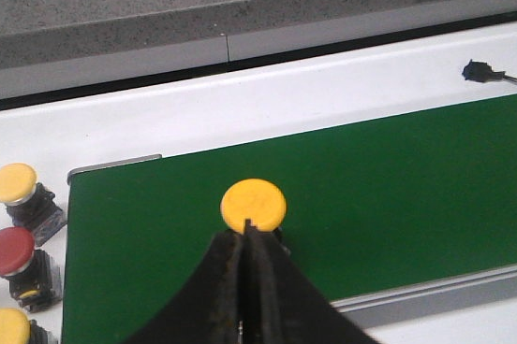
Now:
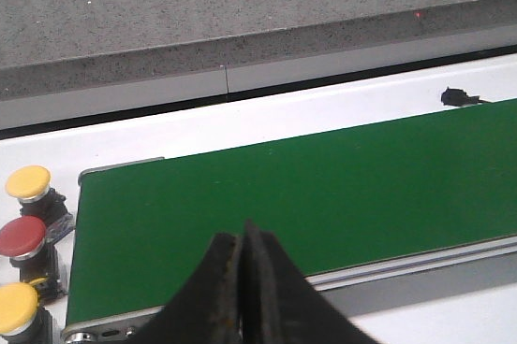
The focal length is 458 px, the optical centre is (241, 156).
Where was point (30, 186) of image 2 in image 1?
[15, 189]
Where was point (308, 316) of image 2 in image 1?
on the gripper
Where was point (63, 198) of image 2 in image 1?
[52, 195]
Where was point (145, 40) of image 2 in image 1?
[136, 5]
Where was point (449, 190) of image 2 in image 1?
[474, 201]
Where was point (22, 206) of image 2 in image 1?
[8, 207]
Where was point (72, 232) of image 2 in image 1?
[64, 230]
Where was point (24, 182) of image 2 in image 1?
[8, 185]
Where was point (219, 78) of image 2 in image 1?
[219, 46]
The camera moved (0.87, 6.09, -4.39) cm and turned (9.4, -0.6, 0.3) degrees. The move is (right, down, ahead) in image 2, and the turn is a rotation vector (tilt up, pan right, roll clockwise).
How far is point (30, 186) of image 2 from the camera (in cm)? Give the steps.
Same point in image 1: (15, 189)
Lens distortion: small
Corrected for the turn = (15, 189) rotated by (-9.4, 0.6, -0.3) degrees = (16, 267)
Disparity in y = 267 - 186 = 81 px
Pixels from centre = 267 - 156 = 111 px
Depth = (focal length × move down - pixels from centre × move ahead) / disparity = (458 × 6.09 - 111 × (-4.39)) / 81 = (2789.22 - (-487.29)) / 81 = 3276.51 / 81 = 40.5 cm
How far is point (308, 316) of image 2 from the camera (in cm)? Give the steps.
Same point in image 1: it moves with the camera, so can't triangulate
Depth ≈ 7.7 cm
